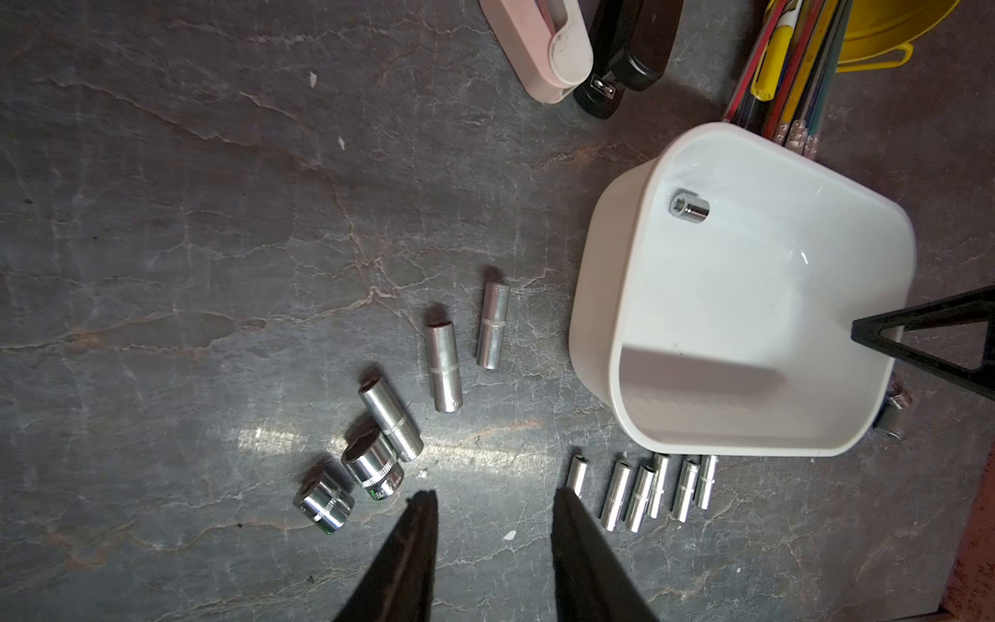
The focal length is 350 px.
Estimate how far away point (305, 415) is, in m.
0.191
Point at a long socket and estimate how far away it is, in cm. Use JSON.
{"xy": [440, 335], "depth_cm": 19.5}
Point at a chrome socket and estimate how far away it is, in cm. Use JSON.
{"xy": [388, 413], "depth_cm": 19.3}
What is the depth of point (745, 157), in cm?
19.5
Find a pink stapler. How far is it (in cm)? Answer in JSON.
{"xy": [540, 29], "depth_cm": 18.1}
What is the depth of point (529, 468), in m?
0.242
